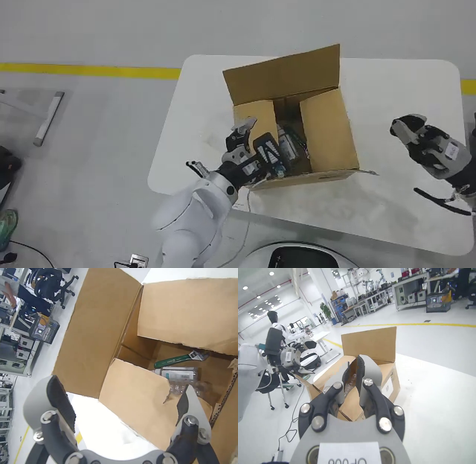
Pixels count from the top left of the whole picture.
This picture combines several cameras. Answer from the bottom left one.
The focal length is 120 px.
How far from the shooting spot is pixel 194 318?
0.749 feet

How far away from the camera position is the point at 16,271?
370.7cm

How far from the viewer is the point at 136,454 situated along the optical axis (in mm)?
372

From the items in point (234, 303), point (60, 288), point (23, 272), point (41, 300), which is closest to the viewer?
point (234, 303)

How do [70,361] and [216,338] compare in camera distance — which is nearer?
[216,338]

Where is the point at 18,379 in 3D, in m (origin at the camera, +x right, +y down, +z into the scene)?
(-3.318, 0.452, 4.038)

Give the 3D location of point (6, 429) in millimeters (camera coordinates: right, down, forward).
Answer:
(-3731, 2075, 3743)

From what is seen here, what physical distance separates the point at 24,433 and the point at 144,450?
3.720 meters

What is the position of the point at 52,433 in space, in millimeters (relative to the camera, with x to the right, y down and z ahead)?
(-40, 40, 69)

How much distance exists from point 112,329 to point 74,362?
11.4cm

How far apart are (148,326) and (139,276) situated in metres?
1.504

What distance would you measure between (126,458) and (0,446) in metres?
5.903

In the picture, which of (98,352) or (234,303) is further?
(98,352)

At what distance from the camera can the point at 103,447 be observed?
0.465 m

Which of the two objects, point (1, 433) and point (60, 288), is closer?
point (60, 288)

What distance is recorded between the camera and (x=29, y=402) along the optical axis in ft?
0.280

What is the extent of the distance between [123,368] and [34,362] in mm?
3735

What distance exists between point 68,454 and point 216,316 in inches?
10.66

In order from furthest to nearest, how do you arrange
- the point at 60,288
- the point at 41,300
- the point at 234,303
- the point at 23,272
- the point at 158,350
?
1. the point at 23,272
2. the point at 41,300
3. the point at 60,288
4. the point at 158,350
5. the point at 234,303

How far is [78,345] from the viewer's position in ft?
0.914

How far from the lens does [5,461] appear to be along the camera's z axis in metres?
3.435

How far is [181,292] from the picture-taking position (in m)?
0.243

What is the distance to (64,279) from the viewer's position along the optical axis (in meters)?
3.096
